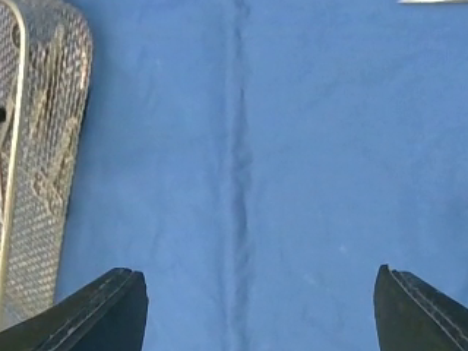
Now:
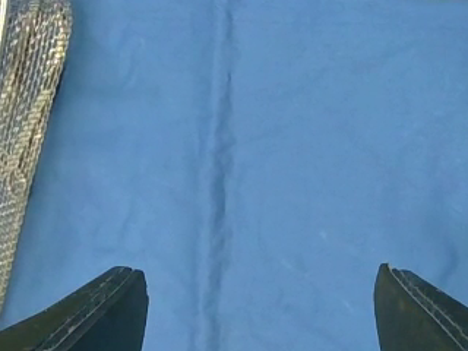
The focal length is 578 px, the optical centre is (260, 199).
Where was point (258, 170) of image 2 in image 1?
[276, 186]
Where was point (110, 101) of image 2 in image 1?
[133, 122]
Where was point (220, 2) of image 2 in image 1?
[229, 20]
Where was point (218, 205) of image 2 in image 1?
[240, 221]
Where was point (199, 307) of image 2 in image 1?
[229, 322]
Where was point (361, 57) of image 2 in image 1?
[370, 70]
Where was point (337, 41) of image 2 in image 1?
[345, 54]
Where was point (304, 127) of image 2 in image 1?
[318, 143]
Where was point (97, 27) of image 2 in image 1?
[116, 50]
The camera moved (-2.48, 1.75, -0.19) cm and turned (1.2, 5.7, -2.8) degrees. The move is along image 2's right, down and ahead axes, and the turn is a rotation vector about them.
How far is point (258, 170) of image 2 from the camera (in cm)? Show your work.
Match in image 1: (276, 186)
Lens distortion: small
Corrected for the turn = (276, 186) rotated by (-1.2, -5.7, 2.8) degrees = (219, 197)
Shift in x = 219 - 258 = -39 px
Pixels from centre = 219 - 260 = -41 px
Depth = (focal length × move right - pixels from centre × move ahead) / shift = (578 × (-2.48) - (-41) × (-0.19)) / (-39) = (-1433.44 - 7.79) / (-39) = -1441.23 / (-39) = 37.0 cm
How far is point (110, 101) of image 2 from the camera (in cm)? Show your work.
Match in image 1: (133, 122)
Lens distortion: small
Corrected for the turn = (133, 122) rotated by (-1.2, -5.7, 2.8) degrees = (75, 125)
Shift in x = 75 - 110 = -35 px
Pixels from centre = 75 - 260 = -185 px
Depth = (focal length × move right - pixels from centre × move ahead) / shift = (578 × (-2.48) - (-185) × (-0.19)) / (-35) = (-1433.44 - 35.15) / (-35) = -1468.59 / (-35) = 42.0 cm
